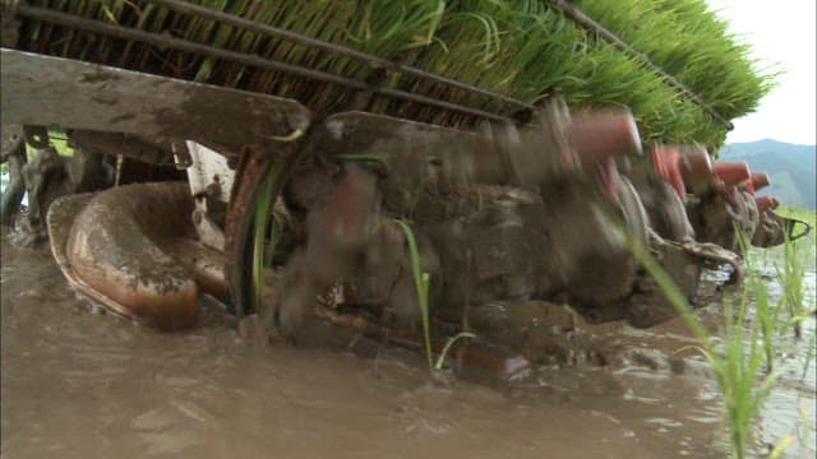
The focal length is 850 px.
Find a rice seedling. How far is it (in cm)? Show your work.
Location: (419, 287)
Opposite edges: (407, 223), (433, 367)
Size in the image = sqrt((433 - 407)^2 + (367 - 223)^2) = 146 px
Physical size: about 13.0 cm
Distance from the camera = focal length * physical size / size in the image = 850 * 13.0 / 146 = 75.7 cm
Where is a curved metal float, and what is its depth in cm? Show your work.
Location: (137, 251)
Opposite edges: (51, 207), (222, 297)
Size in the image = sqrt((222 - 51)^2 + (297 - 207)^2) = 193 px
Physical size: about 21.9 cm
Distance from the camera = focal length * physical size / size in the image = 850 * 21.9 / 193 = 96.5 cm
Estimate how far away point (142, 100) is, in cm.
68.9
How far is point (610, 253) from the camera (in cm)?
73.5
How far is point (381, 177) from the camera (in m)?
0.819
